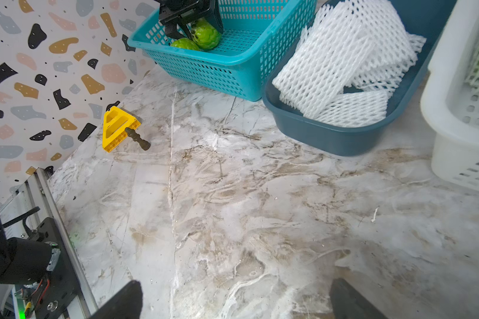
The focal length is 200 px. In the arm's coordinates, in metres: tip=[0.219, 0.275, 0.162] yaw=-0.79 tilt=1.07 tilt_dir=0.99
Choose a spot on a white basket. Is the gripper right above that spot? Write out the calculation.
White basket: at (464, 128)
Spot straight below the gripper: (285, 302)
Offset right in the picture ≈ 0.142 m
Offset up in the picture ≈ 0.088 m
Picture right, in the arm's axes = (cos(yaw), sin(yaw)) = (cos(-0.79), sin(-0.79)) = (0.704, -0.710)
Picture up, in the arm's axes = (-sin(yaw), cos(yaw)) = (0.710, 0.704)
Move = offset right * picture right + offset up * picture up = 0.142 * (0.704, -0.710) + 0.088 * (0.710, 0.704) = (0.162, -0.039) m
Goal = tip + move = (0.219, 0.275) + (0.162, -0.039) = (0.381, 0.236) m
Distance to move = sqrt(0.162^2 + (-0.039)^2) = 0.167 m
Lined up (within 0.02 m)? 0.167 >= 0.02, so no
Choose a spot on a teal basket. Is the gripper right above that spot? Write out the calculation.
Teal basket: at (251, 49)
Spot straight below the gripper: (285, 302)
Offset right in the picture ≈ 0.004 m
Offset up in the picture ≈ 0.255 m
Picture right, in the arm's axes = (cos(yaw), sin(yaw)) = (cos(-0.79), sin(-0.79)) = (0.704, -0.710)
Picture up, in the arm's axes = (-sin(yaw), cos(yaw)) = (0.710, 0.704)
Move = offset right * picture right + offset up * picture up = 0.004 * (0.704, -0.710) + 0.255 * (0.710, 0.704) = (0.184, 0.177) m
Goal = tip + move = (0.219, 0.275) + (0.184, 0.177) = (0.403, 0.452) m
Distance to move = sqrt(0.184^2 + 0.177^2) = 0.255 m
Lined up (within 0.02 m)? 0.255 >= 0.02, so no
